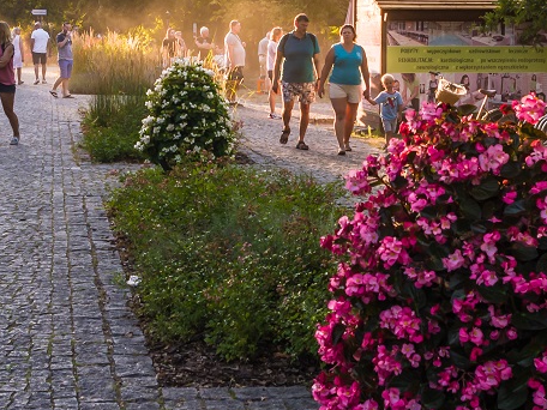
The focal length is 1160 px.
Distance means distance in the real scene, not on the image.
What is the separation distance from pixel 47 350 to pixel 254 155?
922 cm

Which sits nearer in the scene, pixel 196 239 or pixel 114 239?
pixel 196 239

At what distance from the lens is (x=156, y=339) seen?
6492mm

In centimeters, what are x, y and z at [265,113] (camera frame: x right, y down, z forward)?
(-16, -189, 2389)

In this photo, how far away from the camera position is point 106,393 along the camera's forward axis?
5.59 metres

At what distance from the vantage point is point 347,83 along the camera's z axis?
15.6 metres

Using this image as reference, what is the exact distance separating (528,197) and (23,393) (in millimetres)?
2846

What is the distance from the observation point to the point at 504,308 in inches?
151

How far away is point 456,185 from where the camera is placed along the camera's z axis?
12.9 ft

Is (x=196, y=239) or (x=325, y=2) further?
(x=325, y=2)

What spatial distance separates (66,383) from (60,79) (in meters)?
23.6

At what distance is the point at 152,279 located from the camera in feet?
23.6

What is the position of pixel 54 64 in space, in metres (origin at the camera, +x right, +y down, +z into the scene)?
(-9.10, -5.86, 48.03)

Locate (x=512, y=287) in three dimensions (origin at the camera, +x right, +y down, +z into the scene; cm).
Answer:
(77, 26, 378)

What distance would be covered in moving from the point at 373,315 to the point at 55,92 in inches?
1039

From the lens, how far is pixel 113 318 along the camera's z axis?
23.1ft

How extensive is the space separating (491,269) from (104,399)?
2371 millimetres

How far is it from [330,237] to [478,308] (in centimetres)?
71

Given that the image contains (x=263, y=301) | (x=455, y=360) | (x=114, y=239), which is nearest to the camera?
(x=455, y=360)

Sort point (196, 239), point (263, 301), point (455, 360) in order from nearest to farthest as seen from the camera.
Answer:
point (455, 360)
point (263, 301)
point (196, 239)

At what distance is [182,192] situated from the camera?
938 centimetres

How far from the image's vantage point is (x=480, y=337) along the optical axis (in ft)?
12.4

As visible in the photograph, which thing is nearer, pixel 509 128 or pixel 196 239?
pixel 509 128
